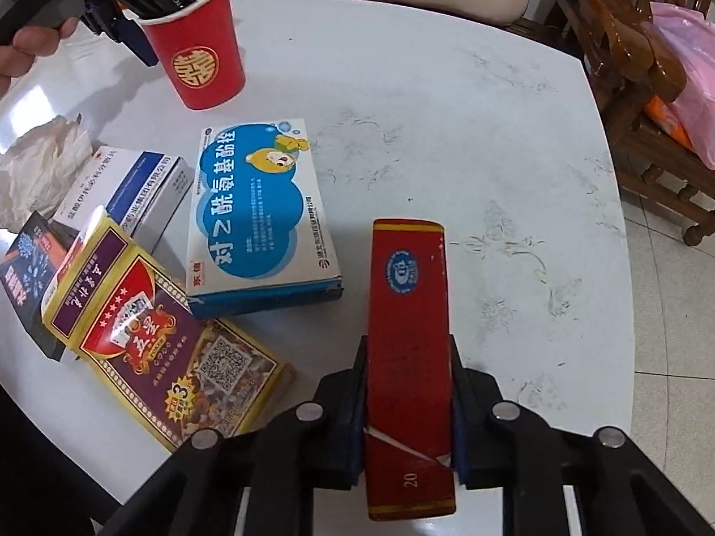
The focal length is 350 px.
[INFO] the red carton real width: 22 mm
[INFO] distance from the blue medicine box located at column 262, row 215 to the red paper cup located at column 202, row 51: 128 mm
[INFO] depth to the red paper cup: 154 mm
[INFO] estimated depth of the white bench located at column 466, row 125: 221 mm
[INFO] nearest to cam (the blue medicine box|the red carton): The red carton
